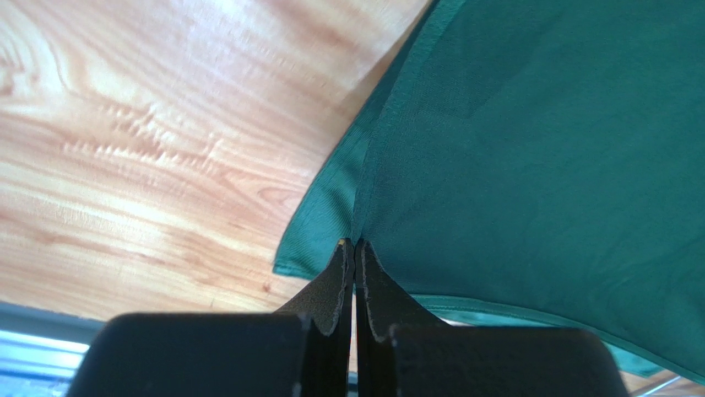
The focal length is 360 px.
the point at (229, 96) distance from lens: 5.8 inches
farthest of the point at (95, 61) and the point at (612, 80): The point at (612, 80)
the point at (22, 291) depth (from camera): 8.7 inches
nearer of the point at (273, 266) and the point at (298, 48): The point at (298, 48)
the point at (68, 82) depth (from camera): 5.5 inches
